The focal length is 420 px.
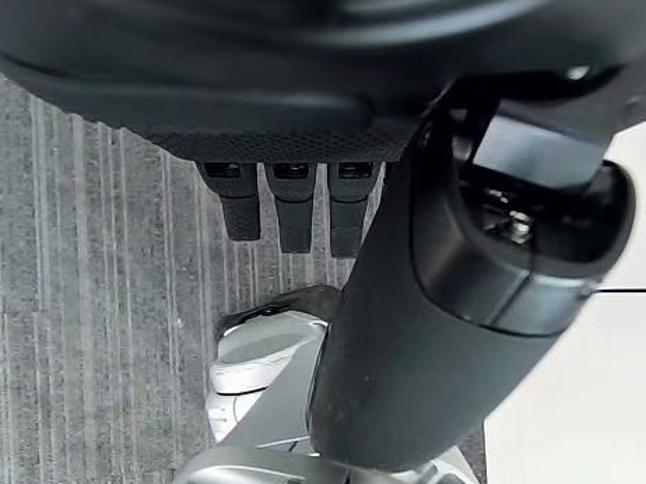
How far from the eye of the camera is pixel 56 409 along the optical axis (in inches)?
21.04

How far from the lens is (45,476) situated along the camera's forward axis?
529mm

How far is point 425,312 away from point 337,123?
3.5cm

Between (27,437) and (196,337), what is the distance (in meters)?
0.229

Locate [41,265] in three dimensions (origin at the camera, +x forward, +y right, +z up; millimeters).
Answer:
(540, -353, -29)

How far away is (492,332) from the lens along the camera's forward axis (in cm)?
6.7

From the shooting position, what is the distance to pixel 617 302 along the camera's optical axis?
0.441 m

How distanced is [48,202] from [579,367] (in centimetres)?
68.3

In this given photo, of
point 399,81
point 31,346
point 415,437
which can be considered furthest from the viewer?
point 31,346

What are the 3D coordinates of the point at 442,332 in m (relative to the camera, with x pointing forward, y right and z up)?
(0.070, 0.020, -0.015)

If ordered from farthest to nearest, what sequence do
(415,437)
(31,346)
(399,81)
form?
(31,346) > (415,437) > (399,81)

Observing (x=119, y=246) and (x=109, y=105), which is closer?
(x=109, y=105)

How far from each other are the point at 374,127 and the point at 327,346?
51 mm

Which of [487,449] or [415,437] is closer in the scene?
[415,437]

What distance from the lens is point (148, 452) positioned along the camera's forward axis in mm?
548

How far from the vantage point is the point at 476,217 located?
6.2cm

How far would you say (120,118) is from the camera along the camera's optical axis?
68mm

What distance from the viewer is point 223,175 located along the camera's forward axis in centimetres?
13.2

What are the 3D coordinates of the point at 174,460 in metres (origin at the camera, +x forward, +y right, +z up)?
(0.550, -0.191, -0.281)

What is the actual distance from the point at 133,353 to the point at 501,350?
1.858ft

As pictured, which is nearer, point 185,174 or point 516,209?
point 516,209

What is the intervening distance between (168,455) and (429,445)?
1.825 ft

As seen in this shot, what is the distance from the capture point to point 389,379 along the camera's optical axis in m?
0.082
